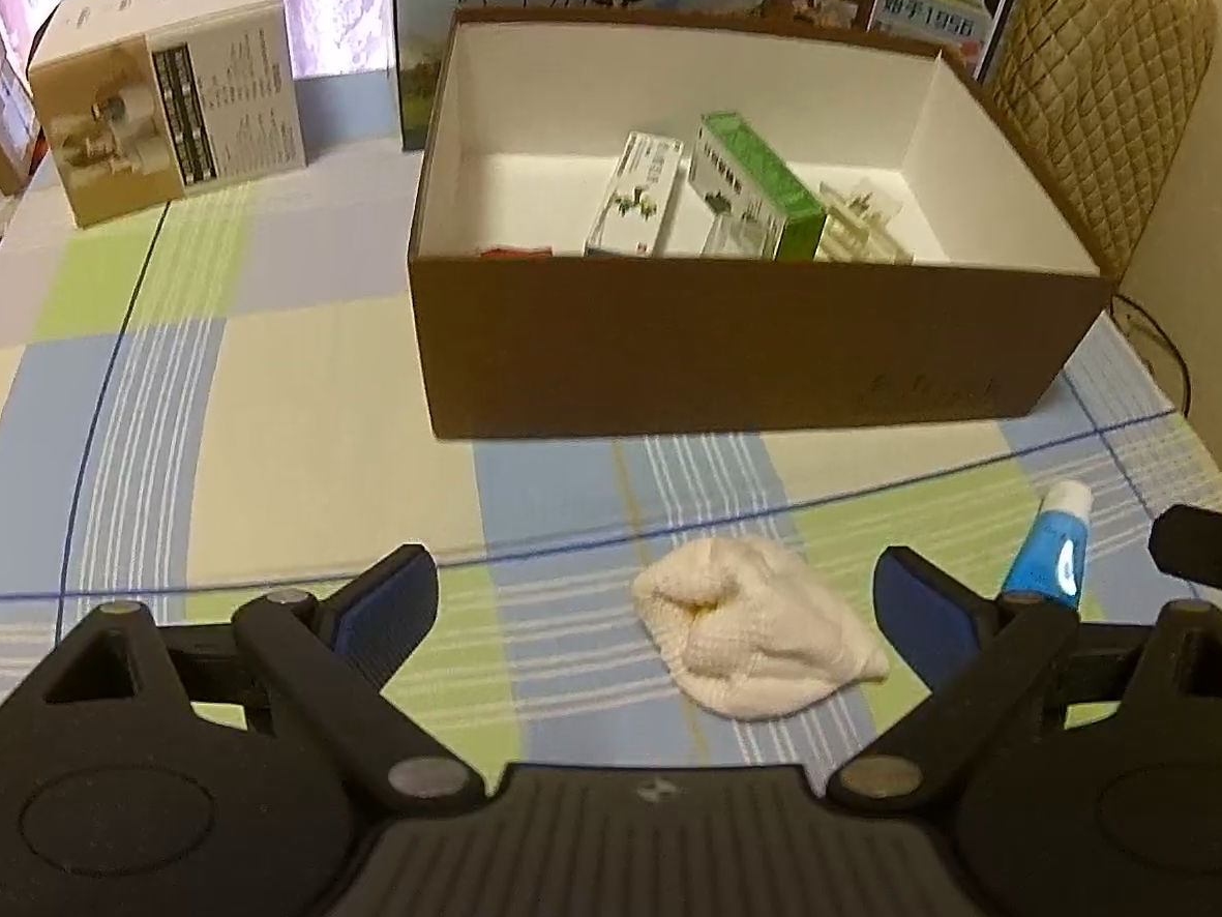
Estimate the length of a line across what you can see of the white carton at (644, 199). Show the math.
Physical size ≈ 4.0 cm
Edges: (607, 188), (667, 207)
Size in the image = √((667 - 607)² + (207 - 188)²) = 63 px
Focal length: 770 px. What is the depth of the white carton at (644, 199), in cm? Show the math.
Depth = focal length × physical size / size in the image = 770 × 4.0 / 63 = 48.9 cm
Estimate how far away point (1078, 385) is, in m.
0.454
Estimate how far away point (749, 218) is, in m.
0.464
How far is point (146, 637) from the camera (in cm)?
7.5
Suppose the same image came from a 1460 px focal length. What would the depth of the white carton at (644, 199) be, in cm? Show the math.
Depth = focal length × physical size / size in the image = 1460 × 4.0 / 63 = 92.7 cm
